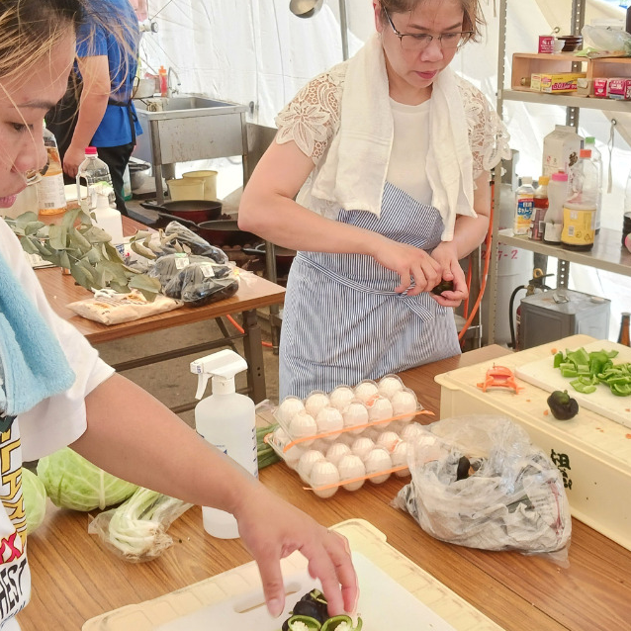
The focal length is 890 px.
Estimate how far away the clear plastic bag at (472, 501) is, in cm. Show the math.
Edge pixels: (392, 504), (569, 504)
Actual size ≈ 29.7 cm
Size in the image = 569 - 392 = 177 px
Distance from the camera = focal length * actual size / size in the image = 890 * 29.7 / 177 = 149.3 cm
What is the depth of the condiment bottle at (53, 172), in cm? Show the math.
Edge pixels: (43, 127), (54, 215)
Actual size ≈ 39.7 cm
Size in the image = sqrt((54 - 43)^2 + (215 - 127)^2) = 89 px
Distance from the camera = focal length * actual size / size in the image = 890 * 39.7 / 89 = 397.0 cm
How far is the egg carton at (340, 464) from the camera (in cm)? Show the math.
Edge pixels: (273, 449), (430, 441)
Actual size ≈ 30.0 cm
Size in the image = sqrt((430 - 273)^2 + (449 - 441)^2) = 157 px
Distance from the camera = focal length * actual size / size in the image = 890 * 30.0 / 157 = 170.1 cm
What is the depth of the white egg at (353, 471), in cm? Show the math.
Edge pixels: (345, 453), (359, 487)
Actual size ≈ 6.9 cm
Size in the image = sqrt((359 - 345)^2 + (487 - 453)^2) = 37 px
Distance from the camera = focal length * actual size / size in the image = 890 * 6.9 / 37 = 166.0 cm
